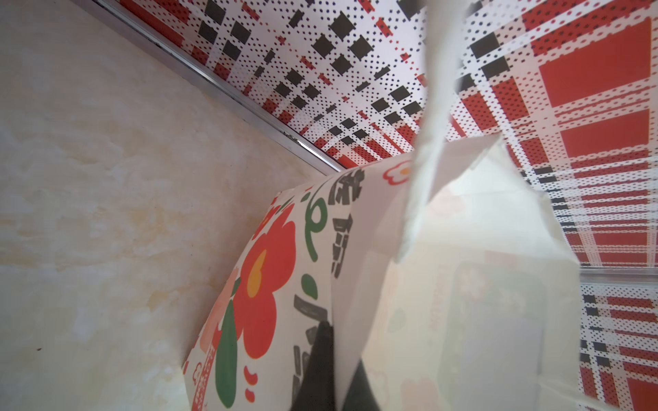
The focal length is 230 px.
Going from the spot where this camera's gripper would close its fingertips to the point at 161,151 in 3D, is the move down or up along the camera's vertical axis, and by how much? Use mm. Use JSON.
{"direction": "up", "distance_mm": 106}

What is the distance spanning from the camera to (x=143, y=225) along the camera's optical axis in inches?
9.40

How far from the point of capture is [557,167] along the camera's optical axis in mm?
361

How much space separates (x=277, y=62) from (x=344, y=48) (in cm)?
9.7

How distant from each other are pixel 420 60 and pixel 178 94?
0.953ft

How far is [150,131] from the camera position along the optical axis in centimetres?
25.6

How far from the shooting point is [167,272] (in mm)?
246

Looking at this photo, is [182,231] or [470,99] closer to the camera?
[182,231]

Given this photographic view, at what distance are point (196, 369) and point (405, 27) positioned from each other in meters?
0.353

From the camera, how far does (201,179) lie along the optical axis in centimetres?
28.3

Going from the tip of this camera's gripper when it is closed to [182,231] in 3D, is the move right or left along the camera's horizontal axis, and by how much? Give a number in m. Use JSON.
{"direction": "left", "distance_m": 0.170}

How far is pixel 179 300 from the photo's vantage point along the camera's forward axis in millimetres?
249

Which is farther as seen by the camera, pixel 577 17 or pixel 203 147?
pixel 203 147

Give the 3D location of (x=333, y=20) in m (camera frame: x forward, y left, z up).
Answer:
(0.246, 0.000, 0.183)

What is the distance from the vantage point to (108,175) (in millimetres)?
228

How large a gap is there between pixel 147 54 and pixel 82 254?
21.4 cm

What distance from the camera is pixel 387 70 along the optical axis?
0.284m

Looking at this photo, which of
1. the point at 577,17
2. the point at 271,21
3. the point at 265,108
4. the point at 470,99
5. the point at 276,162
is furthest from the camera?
the point at 265,108

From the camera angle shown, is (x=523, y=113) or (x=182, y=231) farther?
(x=523, y=113)

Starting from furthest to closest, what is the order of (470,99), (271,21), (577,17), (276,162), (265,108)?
(265,108)
(276,162)
(470,99)
(271,21)
(577,17)

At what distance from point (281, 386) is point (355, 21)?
0.293m

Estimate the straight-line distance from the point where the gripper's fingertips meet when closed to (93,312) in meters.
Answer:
0.247

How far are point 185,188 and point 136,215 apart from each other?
53 mm

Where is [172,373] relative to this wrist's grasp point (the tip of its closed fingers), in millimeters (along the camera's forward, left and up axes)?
(141, 165, -112)

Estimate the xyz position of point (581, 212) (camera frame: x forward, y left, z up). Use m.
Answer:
(0.447, -0.483, -0.016)

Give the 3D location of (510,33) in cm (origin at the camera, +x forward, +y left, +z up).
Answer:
(21.7, -16.7, 15.0)

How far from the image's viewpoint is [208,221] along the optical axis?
0.280 m
